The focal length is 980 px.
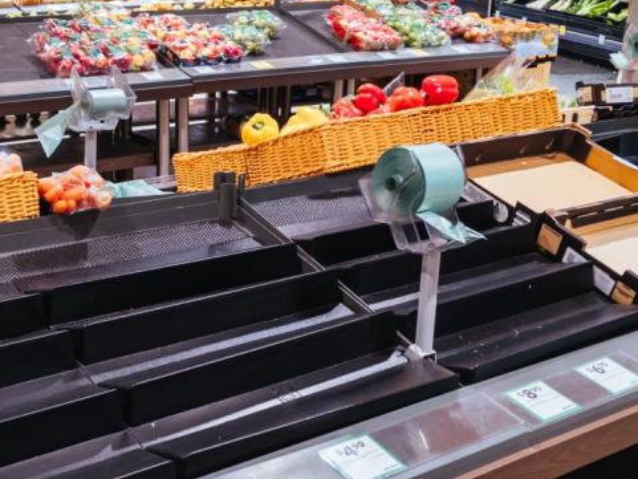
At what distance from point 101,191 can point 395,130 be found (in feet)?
3.25

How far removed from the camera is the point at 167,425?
71.7 inches

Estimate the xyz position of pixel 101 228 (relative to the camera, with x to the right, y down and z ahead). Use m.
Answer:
(-0.53, -0.03, 2.34)

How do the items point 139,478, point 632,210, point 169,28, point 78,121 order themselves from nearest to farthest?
point 139,478
point 78,121
point 632,210
point 169,28

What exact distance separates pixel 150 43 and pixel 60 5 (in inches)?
46.9

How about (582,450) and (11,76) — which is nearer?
(582,450)

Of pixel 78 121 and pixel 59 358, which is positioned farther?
pixel 78 121

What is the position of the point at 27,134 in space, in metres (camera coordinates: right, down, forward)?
(-1.76, -0.64, 5.80)

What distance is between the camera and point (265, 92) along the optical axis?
20.1 feet

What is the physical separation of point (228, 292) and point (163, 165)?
3003 mm

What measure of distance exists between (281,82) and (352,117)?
7.47 feet

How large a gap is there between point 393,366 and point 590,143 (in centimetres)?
145

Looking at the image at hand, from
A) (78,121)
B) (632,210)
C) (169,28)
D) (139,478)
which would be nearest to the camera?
(139,478)

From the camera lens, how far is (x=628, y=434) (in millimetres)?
2158

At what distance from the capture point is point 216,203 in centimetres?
251

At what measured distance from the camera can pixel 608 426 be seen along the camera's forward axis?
2094 mm

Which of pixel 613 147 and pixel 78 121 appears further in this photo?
pixel 613 147

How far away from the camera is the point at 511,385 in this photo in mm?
2117

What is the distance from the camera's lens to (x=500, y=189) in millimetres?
2962

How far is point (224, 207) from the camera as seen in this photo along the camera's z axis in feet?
8.22

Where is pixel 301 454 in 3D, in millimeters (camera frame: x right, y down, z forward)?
(-32, 392, 1789)

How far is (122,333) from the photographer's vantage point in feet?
6.44

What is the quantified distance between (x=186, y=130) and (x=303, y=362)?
3.29m
